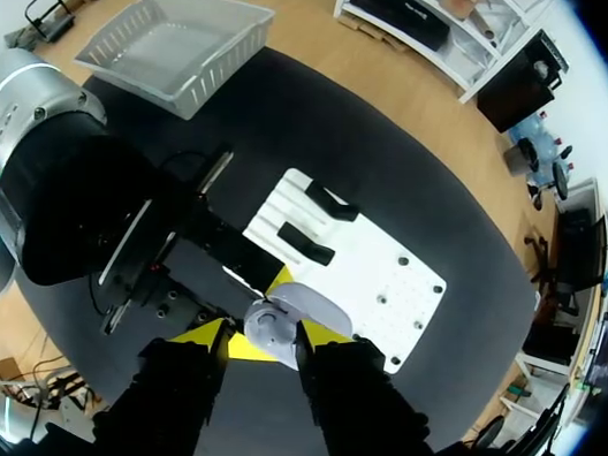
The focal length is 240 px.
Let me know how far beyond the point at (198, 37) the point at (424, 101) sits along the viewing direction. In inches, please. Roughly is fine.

Approximately 39 in.

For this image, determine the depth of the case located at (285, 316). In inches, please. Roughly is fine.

Approximately 5 in.

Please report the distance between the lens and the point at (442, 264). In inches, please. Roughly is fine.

Approximately 13 in.

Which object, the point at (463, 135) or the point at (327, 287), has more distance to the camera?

The point at (463, 135).

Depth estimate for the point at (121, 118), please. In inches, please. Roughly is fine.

Approximately 12 in.

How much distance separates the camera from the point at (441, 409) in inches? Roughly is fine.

Approximately 12 in.

